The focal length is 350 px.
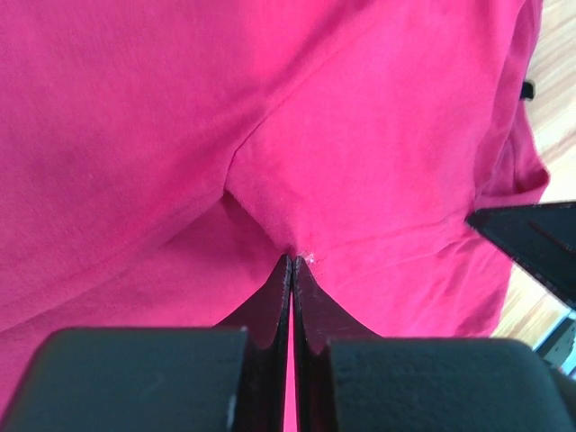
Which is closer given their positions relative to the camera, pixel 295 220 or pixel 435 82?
pixel 295 220

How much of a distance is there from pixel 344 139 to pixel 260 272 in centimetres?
7.4

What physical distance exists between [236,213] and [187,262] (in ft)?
0.092

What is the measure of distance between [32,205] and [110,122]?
3.5 cm

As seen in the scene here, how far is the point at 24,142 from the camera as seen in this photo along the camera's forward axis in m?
0.103

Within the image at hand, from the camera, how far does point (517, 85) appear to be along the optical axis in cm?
21.5

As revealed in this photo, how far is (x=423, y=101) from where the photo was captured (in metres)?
0.184

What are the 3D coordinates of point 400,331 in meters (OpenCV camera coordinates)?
(0.074, 0.078, 0.242)

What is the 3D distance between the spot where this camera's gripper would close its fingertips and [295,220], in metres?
0.021

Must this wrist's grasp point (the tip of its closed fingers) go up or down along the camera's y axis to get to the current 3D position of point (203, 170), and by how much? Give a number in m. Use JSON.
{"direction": "up", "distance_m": 0.038}

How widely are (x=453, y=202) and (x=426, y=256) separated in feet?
0.126

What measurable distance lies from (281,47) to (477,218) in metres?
0.171

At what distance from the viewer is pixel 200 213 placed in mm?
138

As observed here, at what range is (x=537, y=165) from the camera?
0.267 meters

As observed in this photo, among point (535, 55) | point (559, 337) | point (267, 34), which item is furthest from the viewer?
point (559, 337)

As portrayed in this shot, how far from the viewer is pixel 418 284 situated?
9.31 inches

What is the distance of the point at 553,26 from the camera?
0.241 metres

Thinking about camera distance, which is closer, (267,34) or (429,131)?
(267,34)

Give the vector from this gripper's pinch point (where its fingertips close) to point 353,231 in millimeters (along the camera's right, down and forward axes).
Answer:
(32, -14, 36)

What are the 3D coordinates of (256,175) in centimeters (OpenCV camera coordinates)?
(-1.5, -1.7, 14.2)

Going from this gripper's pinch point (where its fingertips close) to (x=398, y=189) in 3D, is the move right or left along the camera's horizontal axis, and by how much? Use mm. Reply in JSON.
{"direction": "right", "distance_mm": 59}

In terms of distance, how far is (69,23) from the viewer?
0.100m

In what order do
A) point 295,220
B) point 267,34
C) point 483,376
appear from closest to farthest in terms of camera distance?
point 483,376, point 267,34, point 295,220

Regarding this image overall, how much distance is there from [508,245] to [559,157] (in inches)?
6.02

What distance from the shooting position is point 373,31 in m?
0.150

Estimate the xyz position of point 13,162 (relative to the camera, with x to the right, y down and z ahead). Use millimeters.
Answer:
(-83, -17, 103)

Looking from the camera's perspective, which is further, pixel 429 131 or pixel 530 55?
pixel 530 55
